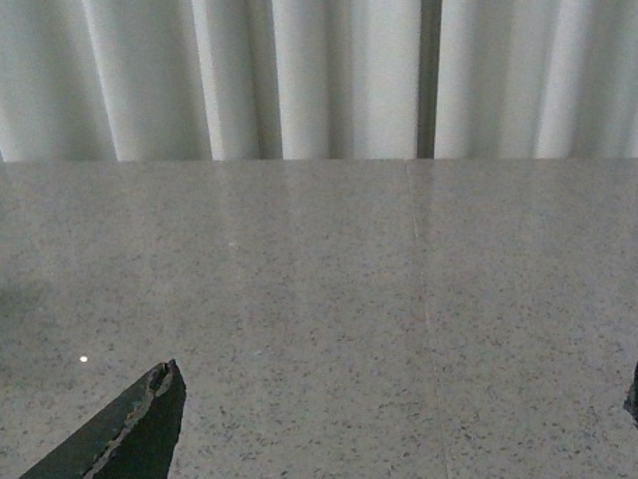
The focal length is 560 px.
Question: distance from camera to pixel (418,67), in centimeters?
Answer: 62.2 centimeters

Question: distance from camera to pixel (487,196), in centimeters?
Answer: 55.9 centimeters

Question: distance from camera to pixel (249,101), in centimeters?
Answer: 66.7 centimeters

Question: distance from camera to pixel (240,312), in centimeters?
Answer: 39.8 centimeters

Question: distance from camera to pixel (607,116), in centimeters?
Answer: 65.5 centimeters

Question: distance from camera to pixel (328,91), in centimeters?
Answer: 65.8 centimeters

